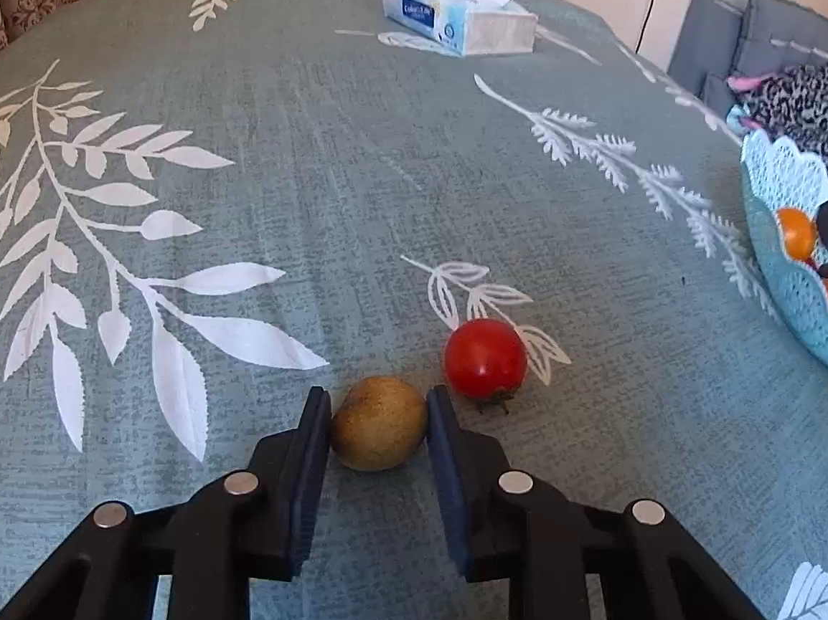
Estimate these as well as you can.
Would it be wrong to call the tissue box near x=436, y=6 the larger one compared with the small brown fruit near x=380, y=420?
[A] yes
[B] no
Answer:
B
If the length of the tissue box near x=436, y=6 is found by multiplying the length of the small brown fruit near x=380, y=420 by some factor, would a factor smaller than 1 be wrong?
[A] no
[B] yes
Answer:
B
